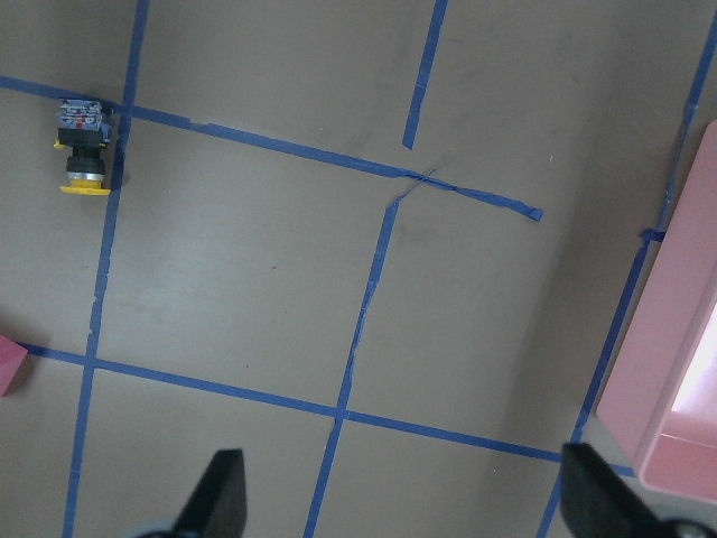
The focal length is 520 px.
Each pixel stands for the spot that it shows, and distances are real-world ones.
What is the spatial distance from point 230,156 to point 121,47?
125mm

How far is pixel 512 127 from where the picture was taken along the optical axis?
456 millimetres

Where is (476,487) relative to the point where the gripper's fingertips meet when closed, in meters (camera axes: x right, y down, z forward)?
(0.107, 0.164, 0.372)

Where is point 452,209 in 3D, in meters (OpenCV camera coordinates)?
(0.083, -0.056, 0.470)

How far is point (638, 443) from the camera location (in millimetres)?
431

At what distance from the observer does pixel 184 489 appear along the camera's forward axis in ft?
1.728

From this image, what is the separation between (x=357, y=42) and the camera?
438mm

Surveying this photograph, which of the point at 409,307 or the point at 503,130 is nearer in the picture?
the point at 503,130

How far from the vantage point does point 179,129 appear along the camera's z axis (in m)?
0.451

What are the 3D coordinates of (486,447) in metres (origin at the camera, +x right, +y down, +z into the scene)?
(0.127, 0.178, 0.523)

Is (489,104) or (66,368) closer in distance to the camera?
(489,104)

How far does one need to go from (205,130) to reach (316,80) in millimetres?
106

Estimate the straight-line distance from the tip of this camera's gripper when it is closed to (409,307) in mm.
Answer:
332

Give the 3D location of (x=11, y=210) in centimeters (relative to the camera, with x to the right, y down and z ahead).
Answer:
(-31.2, -5.4, 46.4)

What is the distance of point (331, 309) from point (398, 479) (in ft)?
0.628

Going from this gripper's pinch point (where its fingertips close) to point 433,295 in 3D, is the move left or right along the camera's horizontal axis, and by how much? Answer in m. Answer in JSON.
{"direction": "right", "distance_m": 0.056}

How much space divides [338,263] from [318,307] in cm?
4.6

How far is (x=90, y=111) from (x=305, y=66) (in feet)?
0.587

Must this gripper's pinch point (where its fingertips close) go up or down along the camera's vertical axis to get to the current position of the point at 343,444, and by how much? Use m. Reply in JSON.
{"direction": "down", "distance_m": 0.116}

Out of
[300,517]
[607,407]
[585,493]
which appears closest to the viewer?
[585,493]

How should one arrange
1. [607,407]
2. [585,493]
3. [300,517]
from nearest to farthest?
[585,493], [607,407], [300,517]

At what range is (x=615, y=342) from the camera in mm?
501

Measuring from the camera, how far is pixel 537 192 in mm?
468

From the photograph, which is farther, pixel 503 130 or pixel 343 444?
pixel 343 444

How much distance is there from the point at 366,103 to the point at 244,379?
280 millimetres

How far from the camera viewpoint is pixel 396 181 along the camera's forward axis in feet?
1.522

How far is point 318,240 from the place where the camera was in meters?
0.474
